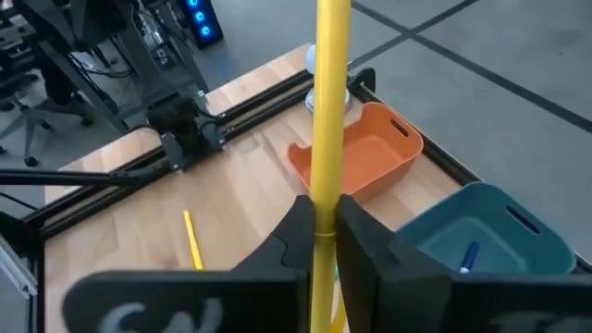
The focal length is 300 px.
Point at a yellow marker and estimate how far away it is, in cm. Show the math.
Location: (329, 102)
Endpoints: (310, 165), (342, 166)
Size in the image = sqrt((342 - 310)^2 + (166 - 165)^2) = 32 px
True size: about 1.0 cm
Depth = focal length * true size / size in the image = 300 * 1.0 / 32 = 9.4 cm
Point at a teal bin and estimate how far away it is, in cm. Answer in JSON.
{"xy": [489, 230], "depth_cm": 43.7}
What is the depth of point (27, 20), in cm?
28.0
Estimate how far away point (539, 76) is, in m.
1.670
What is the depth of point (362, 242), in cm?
7.1
